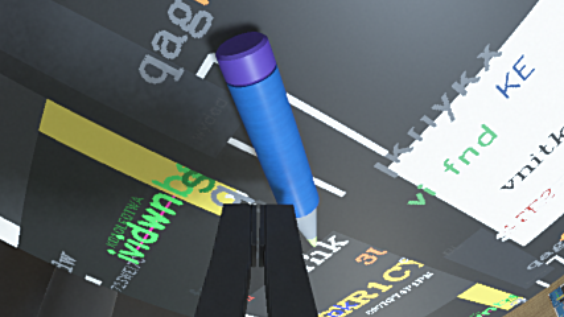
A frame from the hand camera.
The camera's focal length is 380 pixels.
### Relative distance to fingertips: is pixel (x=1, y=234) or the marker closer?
the marker

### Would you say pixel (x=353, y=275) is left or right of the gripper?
right

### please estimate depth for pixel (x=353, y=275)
0.189 metres

